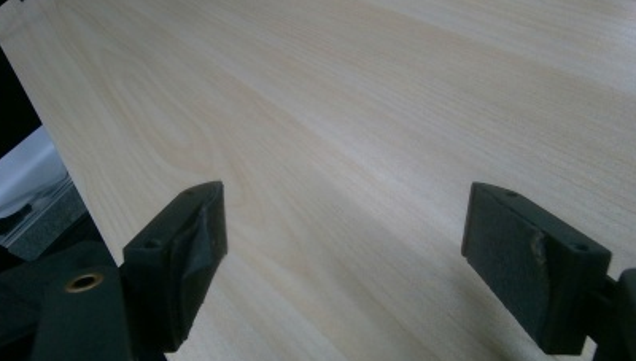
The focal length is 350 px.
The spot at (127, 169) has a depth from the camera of 19.2 centimetres.
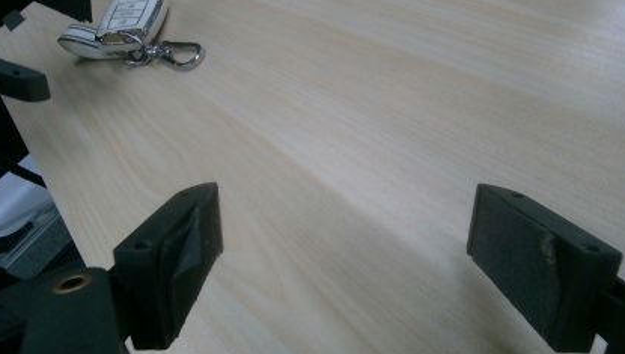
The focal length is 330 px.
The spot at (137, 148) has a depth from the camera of 19.9 centimetres.
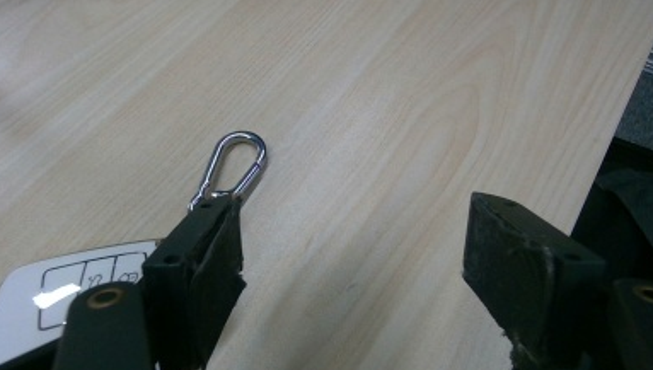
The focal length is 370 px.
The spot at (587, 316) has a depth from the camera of 6.6 centimetres.
